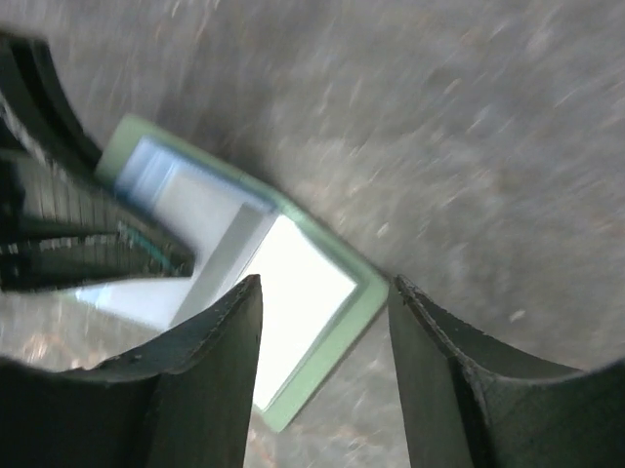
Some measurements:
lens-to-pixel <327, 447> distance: 0.220 meters
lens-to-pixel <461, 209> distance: 0.193 meters
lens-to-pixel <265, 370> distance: 0.231 meters
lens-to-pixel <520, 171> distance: 0.183 meters
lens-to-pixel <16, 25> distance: 0.319 meters
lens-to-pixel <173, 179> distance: 0.200 meters
